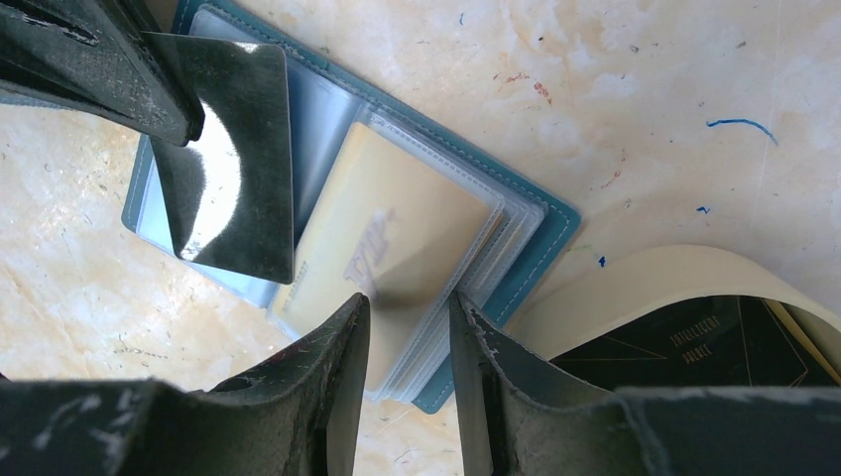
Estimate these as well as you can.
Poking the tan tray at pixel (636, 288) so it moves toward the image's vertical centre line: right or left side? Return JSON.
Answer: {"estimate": "right"}
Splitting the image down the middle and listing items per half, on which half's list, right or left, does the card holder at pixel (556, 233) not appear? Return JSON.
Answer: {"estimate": "left"}
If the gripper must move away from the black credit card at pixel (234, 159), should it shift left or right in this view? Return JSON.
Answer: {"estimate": "right"}
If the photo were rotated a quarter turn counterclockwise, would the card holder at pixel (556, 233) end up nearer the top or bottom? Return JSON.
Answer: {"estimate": "top"}
